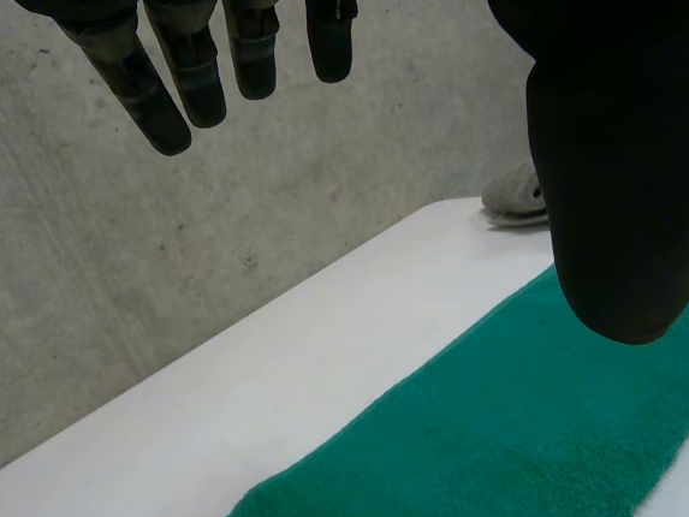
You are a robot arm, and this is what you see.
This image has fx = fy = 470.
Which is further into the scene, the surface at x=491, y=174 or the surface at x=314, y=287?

surface at x=491, y=174

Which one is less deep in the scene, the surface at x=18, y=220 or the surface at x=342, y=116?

surface at x=18, y=220

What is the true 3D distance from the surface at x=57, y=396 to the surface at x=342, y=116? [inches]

23.8

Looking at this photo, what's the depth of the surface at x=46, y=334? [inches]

22.4

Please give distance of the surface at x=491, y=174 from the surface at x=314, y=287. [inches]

24.0

